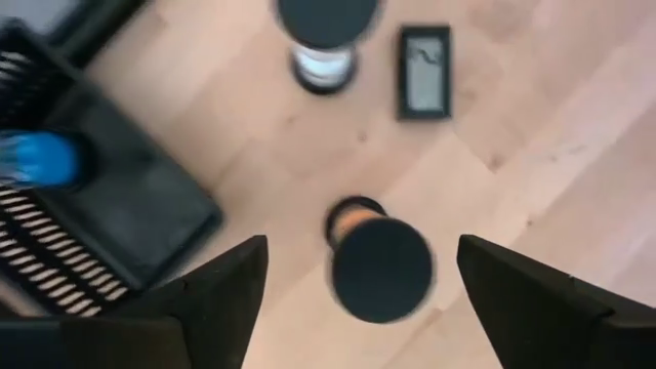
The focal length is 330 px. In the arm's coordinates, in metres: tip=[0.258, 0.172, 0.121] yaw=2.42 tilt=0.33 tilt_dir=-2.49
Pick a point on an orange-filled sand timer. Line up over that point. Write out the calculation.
Orange-filled sand timer: at (379, 260)
Where the gripper would land: (350, 233)
Error right in the image ≈ 0.012 m
Error up in the image ≈ -0.011 m
Image right, in the arm's axes = (cos(yaw), sin(yaw)) = (cos(2.42), sin(2.42)) = (-0.751, 0.661)
Image up, in the arm's axes = (-sin(yaw), cos(yaw)) = (-0.661, -0.751)
Move = error right × image right + error up × image up = 0.012 × (-0.751, 0.661) + (-0.011) × (-0.661, -0.751) = (-0.002, 0.016) m
New position = tip + move = (0.258, 0.172) + (-0.002, 0.016) = (0.256, 0.188) m
Distance to move = √((-0.002)² + 0.016²) = 0.016 m
Lined up to begin with (within 0.02 m)? 0.016 < 0.02, so yes
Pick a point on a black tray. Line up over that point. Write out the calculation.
Black tray: at (122, 221)
Where the gripper would land: (350, 233)
Error right in the image ≈ -0.149 m
Error up in the image ≈ -0.007 m (measured in the arm's xy plane; from this camera angle, the point appears above the landing spot)
Image right, in the arm's axes = (cos(yaw), sin(yaw)) = (cos(2.42), sin(2.42)) = (-0.751, 0.661)
Image up, in the arm's axes = (-sin(yaw), cos(yaw)) = (-0.661, -0.751)
Move = error right × image right + error up × image up = -0.149 × (-0.751, 0.661) + (-0.007) × (-0.661, -0.751) = (0.117, -0.093) m
New position = tip + move = (0.258, 0.172) + (0.117, -0.093) = (0.375, 0.079) m
Distance to move = √(0.117² + (-0.093)²) = 0.149 m
Lined up to begin with (within 0.02 m)? 0.149 ≥ 0.02, so no
